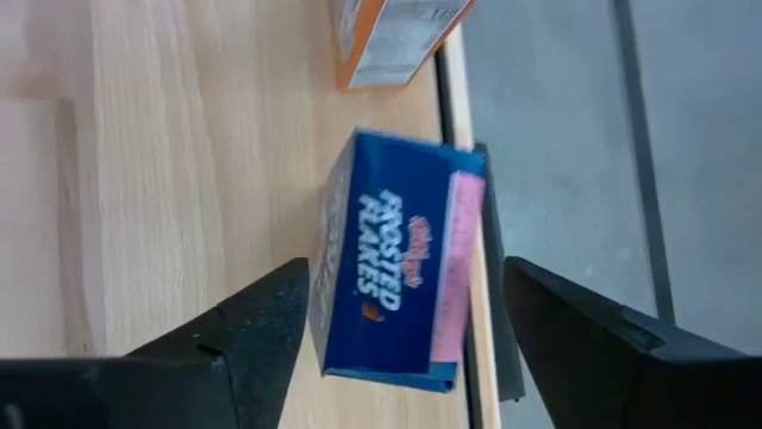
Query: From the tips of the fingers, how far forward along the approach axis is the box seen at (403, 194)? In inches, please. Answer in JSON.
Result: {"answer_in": 0.5}
